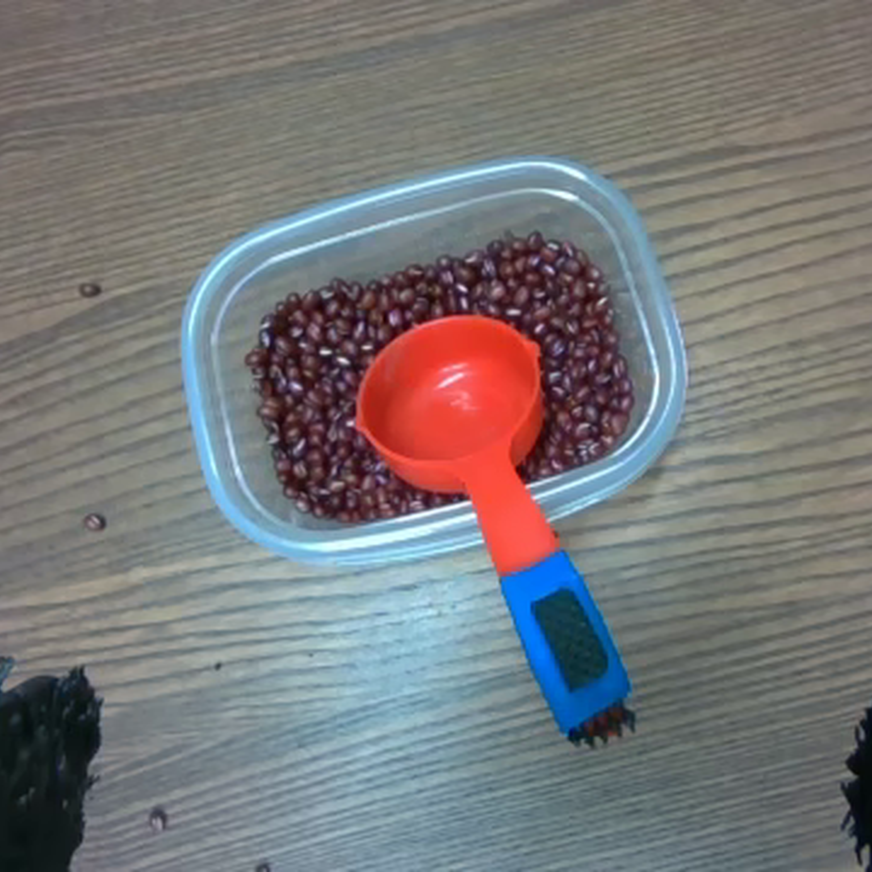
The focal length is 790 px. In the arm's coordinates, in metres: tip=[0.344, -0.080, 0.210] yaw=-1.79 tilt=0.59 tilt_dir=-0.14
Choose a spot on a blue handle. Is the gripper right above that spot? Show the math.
Blue handle: at (575, 657)
Where the gripper would land: (509, 630)
Gap right in the picture ≈ 0.017 m
Gap up in the picture ≈ -0.006 m
Picture right, in the arm's axes = (cos(yaw), sin(yaw)) = (cos(-1.79), sin(-1.79)) = (-0.217, -0.976)
Picture up, in the arm's axes = (-sin(yaw), cos(yaw)) = (0.976, -0.217)
Move = gap right × picture right + gap up × picture up = 0.017 × (-0.217, -0.976) + (-0.006) × (0.976, -0.217) = (-0.010, -0.015) m
Target = tip + move = (0.344, -0.080) + (-0.010, -0.015) = (0.334, -0.095) m
Length of the move = √((-0.010)² + (-0.015)²) = 0.018 m
Lined up (within 0.02 m)? 0.018 < 0.02, so yes
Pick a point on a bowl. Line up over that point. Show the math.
Bowl: at (408, 221)
Where the gripper would land: (509, 630)
Gap right in the picture ≈ -0.036 m
Gap up in the picture ≈ 0.133 m
Picture right, in the arm's axes = (cos(yaw), sin(yaw)) = (cos(-1.79), sin(-1.79)) = (-0.217, -0.976)
Picture up, in the arm's axes = (-sin(yaw), cos(yaw)) = (0.976, -0.217)
Move = gap right × picture right + gap up × picture up = -0.036 × (-0.217, -0.976) + 0.133 × (0.976, -0.217) = (0.138, 0.006) m
Target = tip + move = (0.344, -0.080) + (0.138, 0.006) = (0.482, -0.074) m
Length of the move = √(0.138² + 0.006²) = 0.138 m
Lined up already (within 0.02 m)? 0.138 ≥ 0.02, so no
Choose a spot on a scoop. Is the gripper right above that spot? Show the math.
Scoop: at (451, 408)
Where the gripper would land: (509, 630)
Gap right in the picture ≈ -0.024 m
Gap up in the picture ≈ 0.074 m
Picture right, in the arm's axes = (cos(yaw), sin(yaw)) = (cos(-1.79), sin(-1.79)) = (-0.217, -0.976)
Picture up, in the arm's axes = (-sin(yaw), cos(yaw)) = (0.976, -0.217)
Move = gap right × picture right + gap up × picture up = -0.024 × (-0.217, -0.976) + 0.074 × (0.976, -0.217) = (0.077, 0.007) m
Target = tip + move = (0.344, -0.080) + (0.077, 0.007) = (0.421, -0.073) m
Length of the move = √(0.077² + 0.007²) = 0.077 m
Lined up (within 0.02 m)? 0.077 ≥ 0.02, so no
